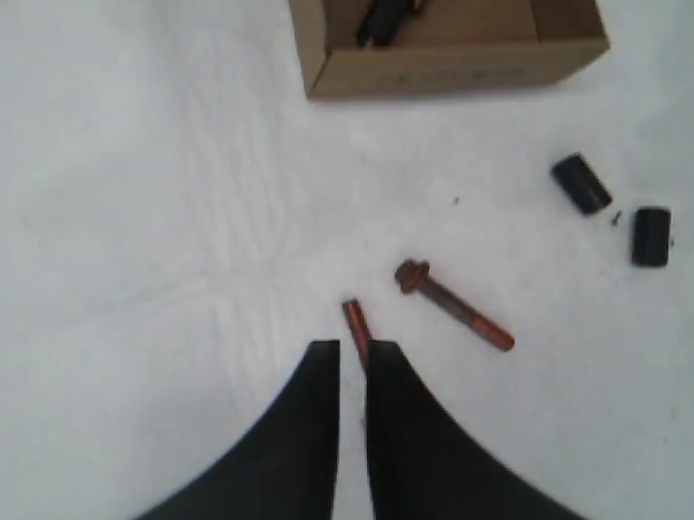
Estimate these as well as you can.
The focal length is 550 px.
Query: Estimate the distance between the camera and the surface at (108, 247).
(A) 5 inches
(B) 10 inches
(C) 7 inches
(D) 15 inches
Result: B
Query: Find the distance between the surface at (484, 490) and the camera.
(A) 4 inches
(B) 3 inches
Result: B
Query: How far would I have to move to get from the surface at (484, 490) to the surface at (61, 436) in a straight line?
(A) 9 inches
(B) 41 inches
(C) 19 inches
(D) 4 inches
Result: A
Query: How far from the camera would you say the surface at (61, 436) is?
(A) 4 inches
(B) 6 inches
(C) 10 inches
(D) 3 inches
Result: C
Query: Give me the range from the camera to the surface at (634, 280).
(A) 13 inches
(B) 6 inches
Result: A
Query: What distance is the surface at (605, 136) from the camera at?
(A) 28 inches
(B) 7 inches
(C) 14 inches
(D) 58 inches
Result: C
